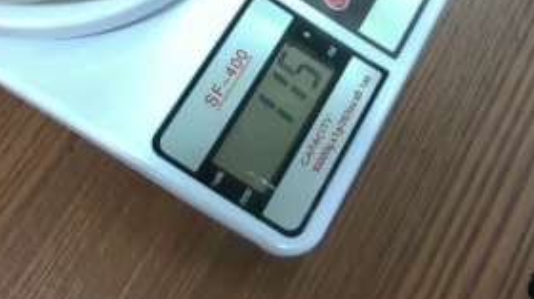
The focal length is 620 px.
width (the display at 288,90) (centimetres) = 2.0
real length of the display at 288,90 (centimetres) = 5.0
